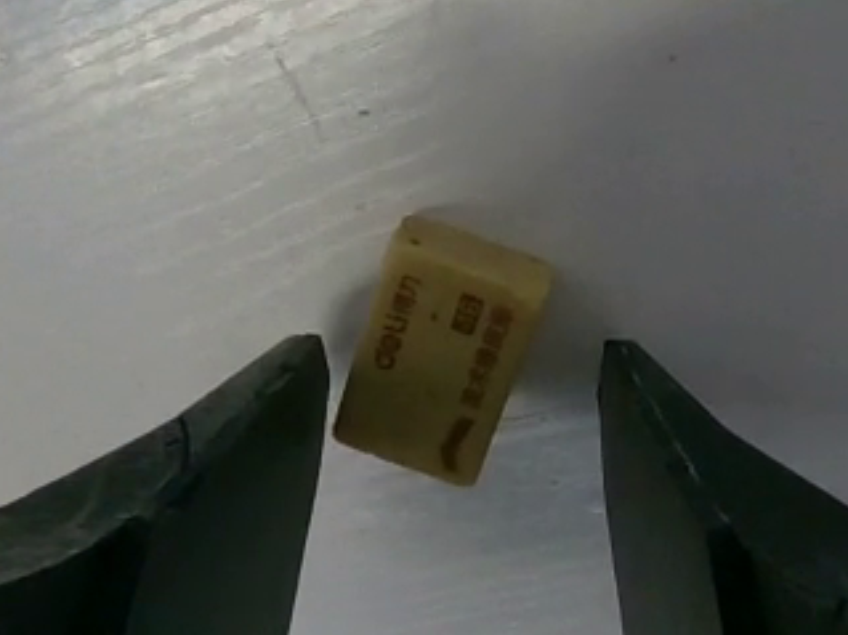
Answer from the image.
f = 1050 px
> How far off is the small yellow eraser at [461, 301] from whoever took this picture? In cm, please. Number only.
13.7
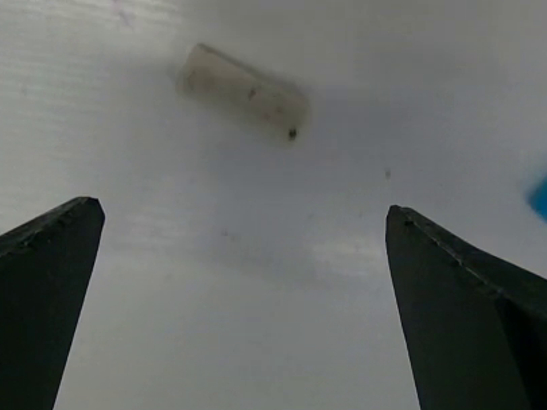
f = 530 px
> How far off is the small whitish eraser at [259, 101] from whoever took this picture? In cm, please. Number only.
21.9
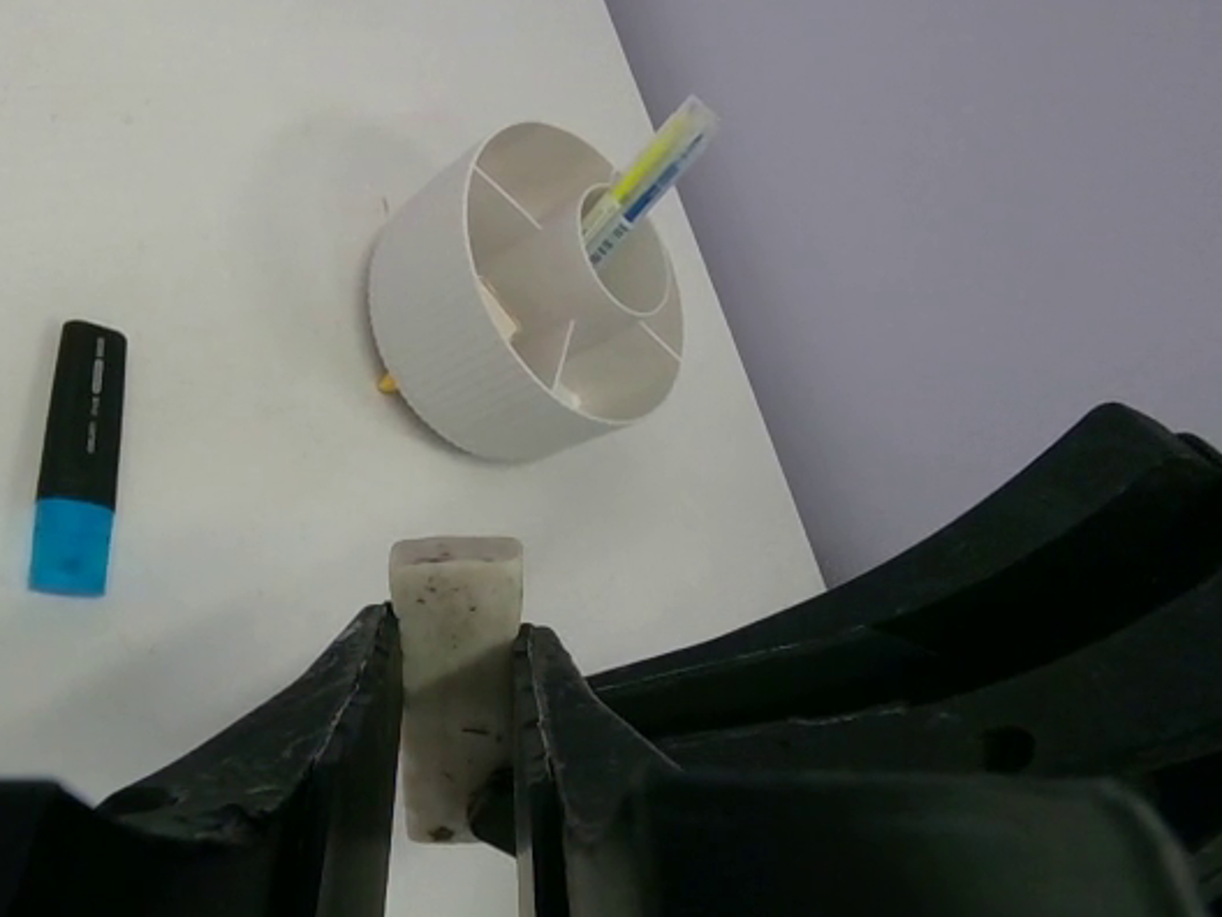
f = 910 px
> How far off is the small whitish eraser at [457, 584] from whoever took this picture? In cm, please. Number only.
13.7
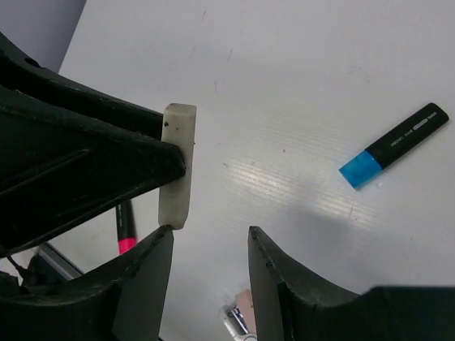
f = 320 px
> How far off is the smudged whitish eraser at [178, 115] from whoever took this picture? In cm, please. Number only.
12.6
